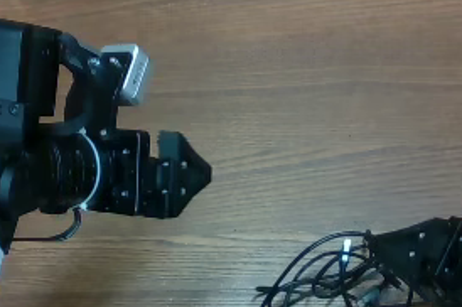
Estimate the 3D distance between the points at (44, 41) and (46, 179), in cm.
9.3
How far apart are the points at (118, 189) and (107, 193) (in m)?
0.01
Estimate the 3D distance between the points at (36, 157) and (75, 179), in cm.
7.4
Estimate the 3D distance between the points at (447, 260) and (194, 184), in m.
0.24
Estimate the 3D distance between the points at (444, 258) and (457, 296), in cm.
4.4
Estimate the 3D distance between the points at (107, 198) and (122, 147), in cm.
4.2
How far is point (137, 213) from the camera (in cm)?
58.3
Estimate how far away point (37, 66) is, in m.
0.51
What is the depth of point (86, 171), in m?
0.57
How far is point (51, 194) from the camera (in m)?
0.55
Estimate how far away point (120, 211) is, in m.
0.59
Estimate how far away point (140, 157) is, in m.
0.58
